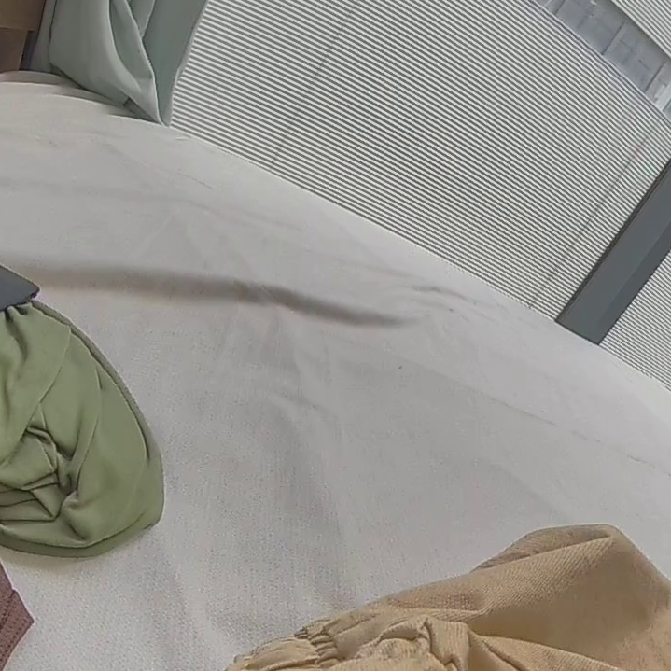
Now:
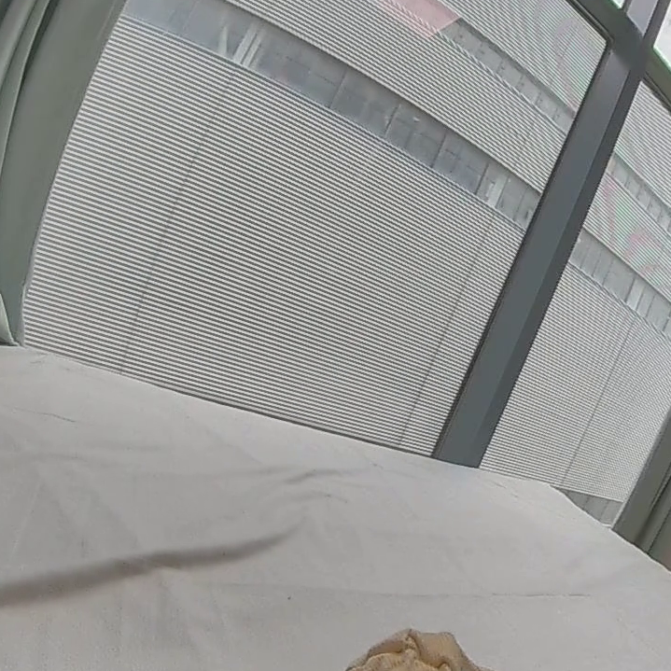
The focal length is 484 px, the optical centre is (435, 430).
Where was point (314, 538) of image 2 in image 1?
[431, 339]
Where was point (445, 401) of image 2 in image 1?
[576, 279]
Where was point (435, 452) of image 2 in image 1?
[559, 317]
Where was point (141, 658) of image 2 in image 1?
[240, 364]
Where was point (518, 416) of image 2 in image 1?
[647, 313]
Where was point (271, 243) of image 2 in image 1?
[432, 73]
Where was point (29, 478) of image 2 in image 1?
[161, 214]
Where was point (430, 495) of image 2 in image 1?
[549, 346]
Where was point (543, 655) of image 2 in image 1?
[637, 513]
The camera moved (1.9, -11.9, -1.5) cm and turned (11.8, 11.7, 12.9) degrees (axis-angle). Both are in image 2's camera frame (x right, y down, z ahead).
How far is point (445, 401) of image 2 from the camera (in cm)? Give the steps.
Same point in image 1: (576, 279)
Lens distortion: too large to triangulate
Depth ≈ 155.7 cm
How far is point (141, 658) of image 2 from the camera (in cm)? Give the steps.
Same point in image 1: (240, 364)
Lens distortion: too large to triangulate
Depth ≈ 32.2 cm
